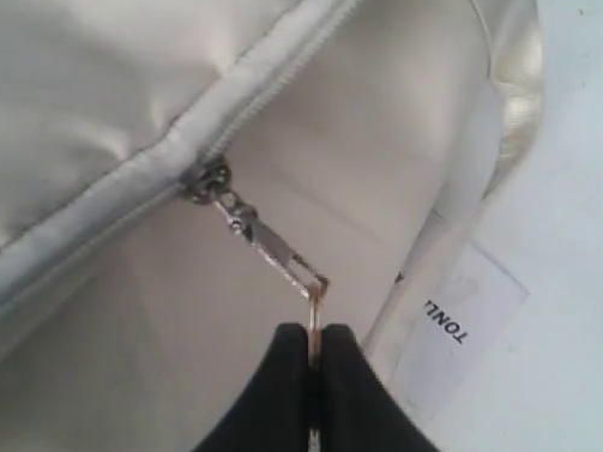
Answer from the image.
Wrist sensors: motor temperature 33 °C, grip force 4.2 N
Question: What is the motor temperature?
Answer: The motor temperature is 33 °C.

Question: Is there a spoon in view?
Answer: No, there is no spoon in view.

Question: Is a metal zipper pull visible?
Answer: Yes, a metal zipper pull is visible.

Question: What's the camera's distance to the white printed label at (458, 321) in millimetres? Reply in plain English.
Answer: I'd say 236 millimetres.

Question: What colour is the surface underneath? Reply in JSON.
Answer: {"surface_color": "white"}

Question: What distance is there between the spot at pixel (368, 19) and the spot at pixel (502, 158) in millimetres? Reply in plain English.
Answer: ~85 millimetres

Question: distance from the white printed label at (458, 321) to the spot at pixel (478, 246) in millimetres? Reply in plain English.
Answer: Best guess: 33 millimetres.

